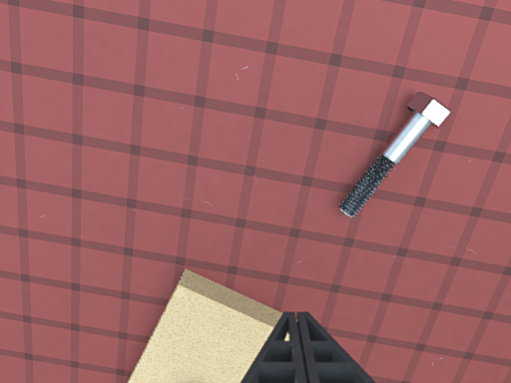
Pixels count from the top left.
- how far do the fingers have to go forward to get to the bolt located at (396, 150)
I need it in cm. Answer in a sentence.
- Along the tool axis, the bolt located at (396, 150) sits beyond the tool tip by 14.0 cm.
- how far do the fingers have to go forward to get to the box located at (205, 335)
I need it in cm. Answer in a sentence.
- Along the tool axis, the box located at (205, 335) sits beyond the tool tip by 14.7 cm.
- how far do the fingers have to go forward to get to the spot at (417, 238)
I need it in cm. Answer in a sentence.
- Along the tool axis, the spot at (417, 238) sits beyond the tool tip by 16.5 cm.
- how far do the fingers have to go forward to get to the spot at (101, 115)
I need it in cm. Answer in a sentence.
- Along the tool axis, the spot at (101, 115) sits beyond the tool tip by 16.1 cm.
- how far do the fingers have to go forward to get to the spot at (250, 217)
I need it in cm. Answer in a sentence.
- Along the tool axis, the spot at (250, 217) sits beyond the tool tip by 16.6 cm.
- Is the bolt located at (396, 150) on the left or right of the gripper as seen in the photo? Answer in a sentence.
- For alignment with the bolt located at (396, 150), the direction of travel is right.
